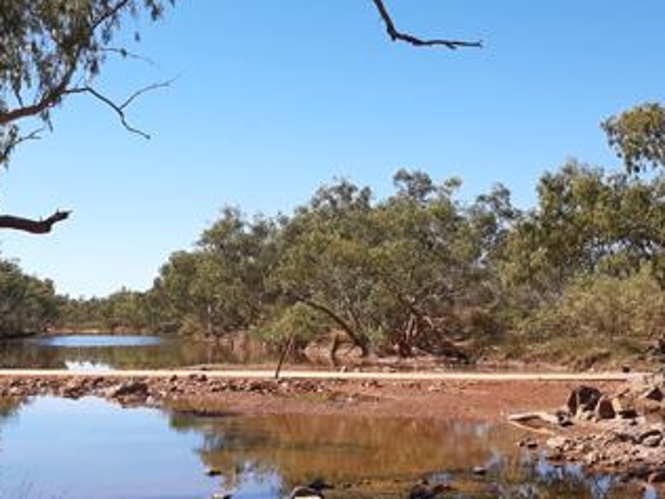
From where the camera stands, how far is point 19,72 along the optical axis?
10197 millimetres

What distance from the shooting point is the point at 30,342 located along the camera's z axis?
60.5m

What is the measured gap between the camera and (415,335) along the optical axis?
34193 millimetres

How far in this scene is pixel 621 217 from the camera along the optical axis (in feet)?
86.8

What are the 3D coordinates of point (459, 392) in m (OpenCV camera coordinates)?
(3.04, 3.44, 21.00)

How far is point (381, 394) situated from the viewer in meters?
20.9

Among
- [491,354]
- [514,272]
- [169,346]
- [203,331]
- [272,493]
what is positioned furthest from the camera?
[203,331]

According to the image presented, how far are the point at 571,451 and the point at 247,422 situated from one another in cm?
641

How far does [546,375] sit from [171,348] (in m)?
30.5

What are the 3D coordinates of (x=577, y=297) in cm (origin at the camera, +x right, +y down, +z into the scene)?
(891, 177, 3217)

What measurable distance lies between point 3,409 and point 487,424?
10.4 metres

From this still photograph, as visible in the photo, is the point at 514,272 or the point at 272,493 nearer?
the point at 272,493

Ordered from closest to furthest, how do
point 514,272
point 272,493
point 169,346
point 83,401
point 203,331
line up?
1. point 272,493
2. point 83,401
3. point 514,272
4. point 169,346
5. point 203,331

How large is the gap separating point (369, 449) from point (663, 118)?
53.0 feet

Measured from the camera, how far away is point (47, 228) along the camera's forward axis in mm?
9029

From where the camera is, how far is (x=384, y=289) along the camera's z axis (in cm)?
3333

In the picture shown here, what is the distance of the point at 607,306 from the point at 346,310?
1028cm

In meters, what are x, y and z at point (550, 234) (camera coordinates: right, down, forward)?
(6.70, -0.46, 27.17)

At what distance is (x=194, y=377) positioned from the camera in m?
23.5

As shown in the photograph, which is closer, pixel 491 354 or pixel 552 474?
pixel 552 474

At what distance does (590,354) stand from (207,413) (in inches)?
610

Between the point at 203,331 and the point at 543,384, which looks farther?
the point at 203,331

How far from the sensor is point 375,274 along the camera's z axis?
3305cm
